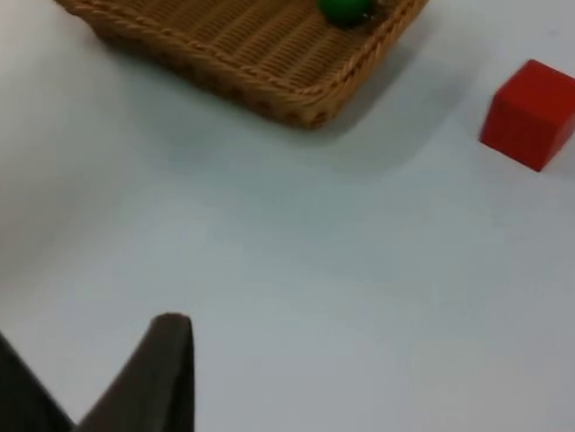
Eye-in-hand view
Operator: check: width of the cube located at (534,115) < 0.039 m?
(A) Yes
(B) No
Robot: (B)
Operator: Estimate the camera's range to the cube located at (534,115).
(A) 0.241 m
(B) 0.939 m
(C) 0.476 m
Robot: (C)
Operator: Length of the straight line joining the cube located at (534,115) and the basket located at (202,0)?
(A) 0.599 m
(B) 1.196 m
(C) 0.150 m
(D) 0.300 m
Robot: (D)
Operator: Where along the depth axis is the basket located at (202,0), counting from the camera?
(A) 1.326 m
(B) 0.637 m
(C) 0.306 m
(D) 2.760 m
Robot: (B)
